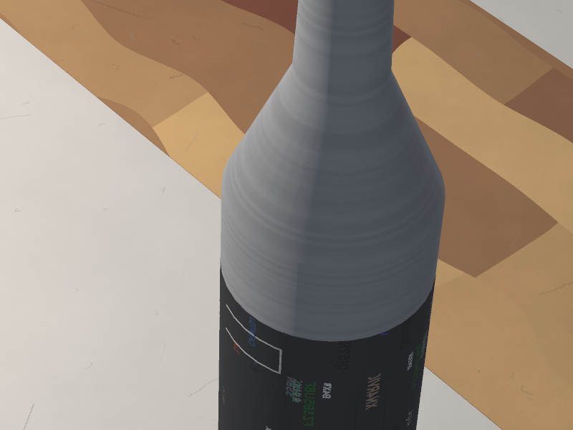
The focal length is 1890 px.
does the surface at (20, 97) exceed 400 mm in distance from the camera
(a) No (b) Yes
b
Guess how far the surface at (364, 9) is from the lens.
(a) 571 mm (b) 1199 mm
a
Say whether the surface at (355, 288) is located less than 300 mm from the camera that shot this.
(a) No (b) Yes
a
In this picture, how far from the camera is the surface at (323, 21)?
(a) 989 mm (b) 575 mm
b
